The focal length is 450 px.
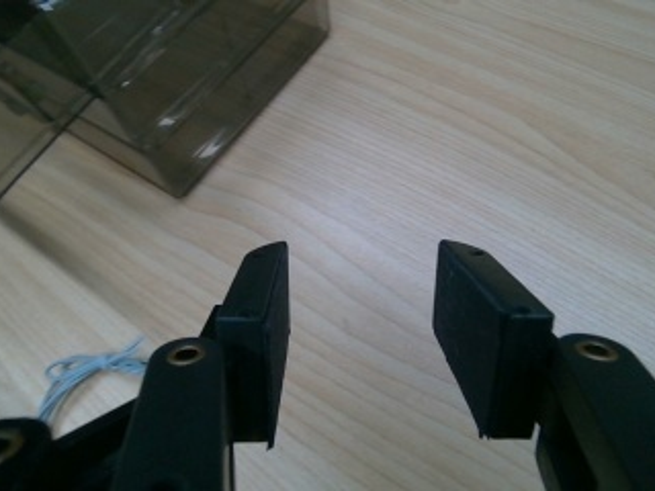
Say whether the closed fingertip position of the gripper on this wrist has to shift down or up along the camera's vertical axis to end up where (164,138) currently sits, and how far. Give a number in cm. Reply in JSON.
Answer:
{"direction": "up", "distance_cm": 5.2}

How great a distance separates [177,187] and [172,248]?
2.9 cm

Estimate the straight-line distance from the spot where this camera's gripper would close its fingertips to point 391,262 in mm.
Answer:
85

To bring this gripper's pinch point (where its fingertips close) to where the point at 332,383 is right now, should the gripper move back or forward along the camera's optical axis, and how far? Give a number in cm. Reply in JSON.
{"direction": "forward", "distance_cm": 6.3}

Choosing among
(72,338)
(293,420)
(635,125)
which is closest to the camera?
(293,420)

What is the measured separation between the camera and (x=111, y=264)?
0.21 m

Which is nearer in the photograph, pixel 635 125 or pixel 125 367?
pixel 125 367

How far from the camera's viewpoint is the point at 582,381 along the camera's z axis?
2.40 inches

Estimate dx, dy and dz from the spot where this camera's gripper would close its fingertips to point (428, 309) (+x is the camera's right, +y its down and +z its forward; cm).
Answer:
(3.4, 2.0, 7.2)

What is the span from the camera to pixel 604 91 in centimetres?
22.4

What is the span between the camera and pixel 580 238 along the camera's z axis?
0.19 metres

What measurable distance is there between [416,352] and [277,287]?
0.11 metres

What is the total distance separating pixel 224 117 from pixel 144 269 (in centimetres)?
8.1

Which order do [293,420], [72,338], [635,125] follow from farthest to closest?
[635,125]
[72,338]
[293,420]

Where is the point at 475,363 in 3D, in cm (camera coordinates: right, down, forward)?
(2.7, 2.1, 8.1)

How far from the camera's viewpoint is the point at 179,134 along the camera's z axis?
194 millimetres

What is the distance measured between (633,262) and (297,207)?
0.481 feet

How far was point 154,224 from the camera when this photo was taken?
8.45 inches

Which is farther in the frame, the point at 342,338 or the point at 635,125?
the point at 635,125

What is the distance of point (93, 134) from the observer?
21.0 cm

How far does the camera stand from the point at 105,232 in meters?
0.21

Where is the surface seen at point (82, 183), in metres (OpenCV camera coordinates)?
(-0.127, -0.032, 0.229)

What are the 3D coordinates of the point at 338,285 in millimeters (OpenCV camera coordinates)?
(5, 17, 193)

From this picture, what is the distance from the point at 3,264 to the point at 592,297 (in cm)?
26.7

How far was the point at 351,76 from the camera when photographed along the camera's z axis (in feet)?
0.80

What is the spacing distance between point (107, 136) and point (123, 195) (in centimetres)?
3.6

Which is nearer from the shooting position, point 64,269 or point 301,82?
point 64,269
